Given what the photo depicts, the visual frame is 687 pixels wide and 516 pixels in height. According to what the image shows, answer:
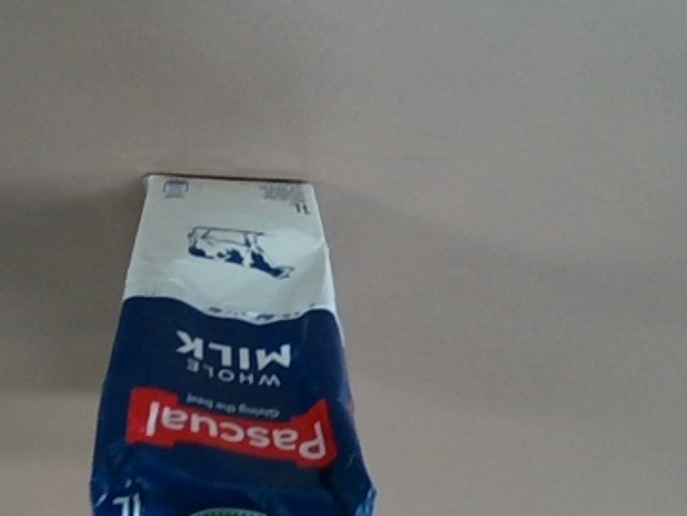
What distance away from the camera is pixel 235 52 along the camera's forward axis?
0.306 metres

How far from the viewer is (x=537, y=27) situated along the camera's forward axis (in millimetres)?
324

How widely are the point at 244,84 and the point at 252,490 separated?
0.194 meters

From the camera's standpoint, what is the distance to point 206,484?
164mm

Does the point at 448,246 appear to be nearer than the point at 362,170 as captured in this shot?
No

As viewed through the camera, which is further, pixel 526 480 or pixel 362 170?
pixel 526 480

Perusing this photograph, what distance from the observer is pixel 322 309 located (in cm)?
23.8

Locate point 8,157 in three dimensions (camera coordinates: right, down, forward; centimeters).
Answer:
(-14.4, -4.4, 30.6)

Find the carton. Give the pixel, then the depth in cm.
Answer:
(225,461), 17.2 cm

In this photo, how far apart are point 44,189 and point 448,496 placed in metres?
0.280

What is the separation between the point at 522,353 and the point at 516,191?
90 millimetres

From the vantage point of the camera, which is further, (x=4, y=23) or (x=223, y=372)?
(x=4, y=23)

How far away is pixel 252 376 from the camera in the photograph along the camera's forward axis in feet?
0.670

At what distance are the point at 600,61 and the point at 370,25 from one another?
10.2cm

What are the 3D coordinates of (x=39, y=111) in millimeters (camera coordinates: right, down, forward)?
(-128, -62, 301)

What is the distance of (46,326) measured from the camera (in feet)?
1.122

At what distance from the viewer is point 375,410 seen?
1.293 feet

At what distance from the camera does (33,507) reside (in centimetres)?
38.6
